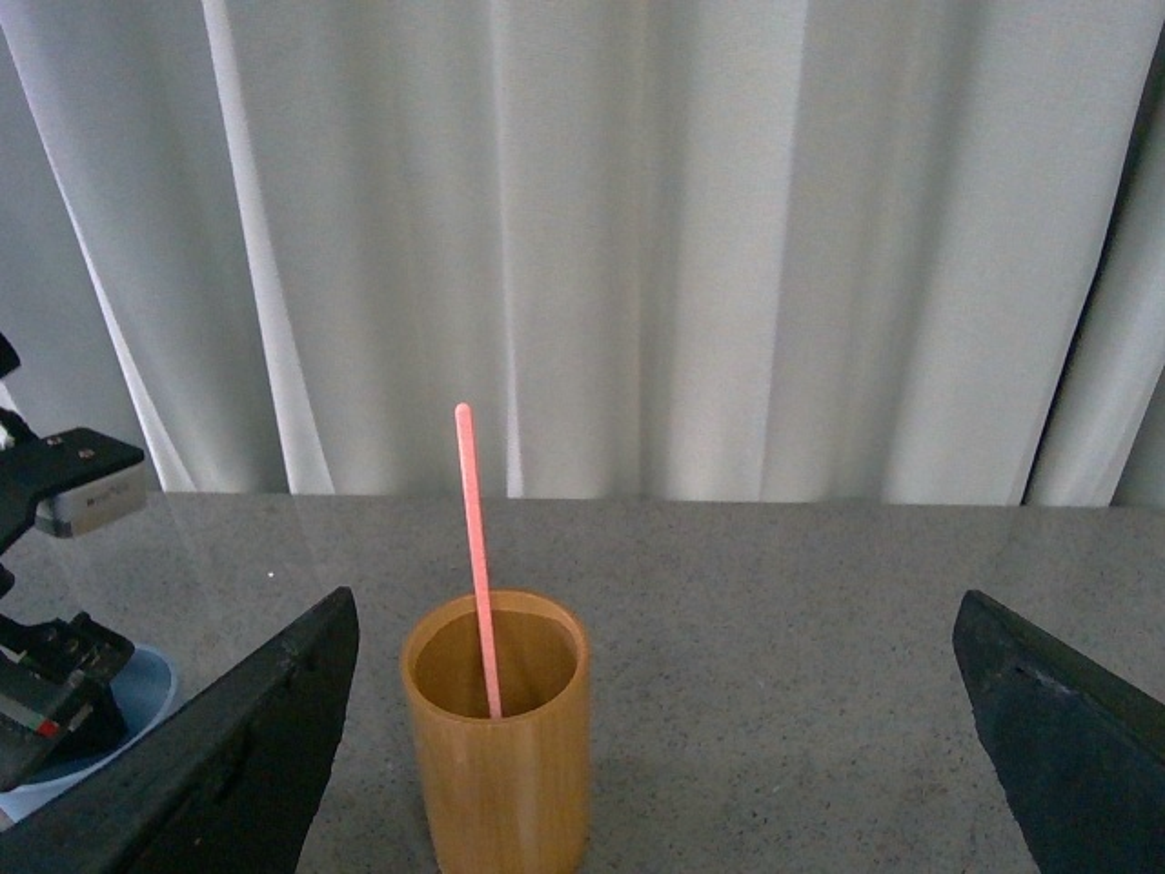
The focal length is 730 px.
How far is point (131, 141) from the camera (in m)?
0.512
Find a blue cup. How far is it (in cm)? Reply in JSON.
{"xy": [133, 694], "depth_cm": 34.3}
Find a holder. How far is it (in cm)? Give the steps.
Pixel: (497, 747)
Edges: (414, 731), (588, 731)
Size in the image = 588 - 414 = 174 px
Actual size ≈ 7.4 cm
Distance = focal length · actual size / size in the image = 730 · 7.4 / 174 = 31.0 cm
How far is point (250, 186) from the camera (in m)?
0.501
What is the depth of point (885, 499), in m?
0.657
